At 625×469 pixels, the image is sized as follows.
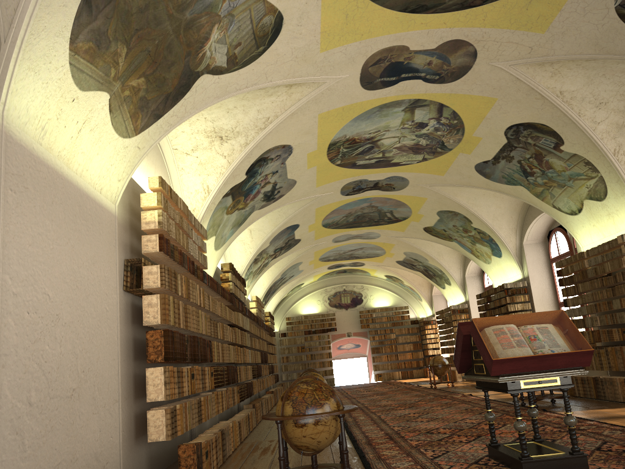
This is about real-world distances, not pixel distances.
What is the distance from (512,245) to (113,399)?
55.8 ft

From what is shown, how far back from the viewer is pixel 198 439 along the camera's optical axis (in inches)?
351

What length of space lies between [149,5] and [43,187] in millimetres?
2544

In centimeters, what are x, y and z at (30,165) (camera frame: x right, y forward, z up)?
(-292, 562, 83)

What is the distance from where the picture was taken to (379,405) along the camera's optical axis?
18.1 metres

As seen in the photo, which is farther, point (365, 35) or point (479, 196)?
point (479, 196)

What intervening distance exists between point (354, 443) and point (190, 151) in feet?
23.1

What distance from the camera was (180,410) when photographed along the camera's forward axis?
863 centimetres

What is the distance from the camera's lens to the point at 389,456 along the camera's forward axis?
28.5 ft

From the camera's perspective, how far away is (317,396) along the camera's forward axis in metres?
6.85

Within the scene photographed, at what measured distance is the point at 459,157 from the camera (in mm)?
16227

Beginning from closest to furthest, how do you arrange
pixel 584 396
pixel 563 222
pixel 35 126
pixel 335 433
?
1. pixel 35 126
2. pixel 335 433
3. pixel 584 396
4. pixel 563 222

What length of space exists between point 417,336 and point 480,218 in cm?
1783

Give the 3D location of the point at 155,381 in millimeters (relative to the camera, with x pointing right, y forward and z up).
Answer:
(-2344, 8071, -2037)

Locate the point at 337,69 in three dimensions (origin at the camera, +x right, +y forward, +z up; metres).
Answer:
(0.51, 10.90, 3.53)

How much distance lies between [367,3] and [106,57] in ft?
15.2

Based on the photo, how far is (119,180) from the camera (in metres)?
8.06

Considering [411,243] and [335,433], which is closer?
[335,433]

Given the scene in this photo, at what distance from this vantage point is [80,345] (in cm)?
642

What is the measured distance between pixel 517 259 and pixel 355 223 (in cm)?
704

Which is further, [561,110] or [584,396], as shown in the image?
[584,396]

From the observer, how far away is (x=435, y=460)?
7955 millimetres

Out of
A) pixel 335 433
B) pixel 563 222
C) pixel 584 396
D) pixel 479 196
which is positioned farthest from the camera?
pixel 479 196
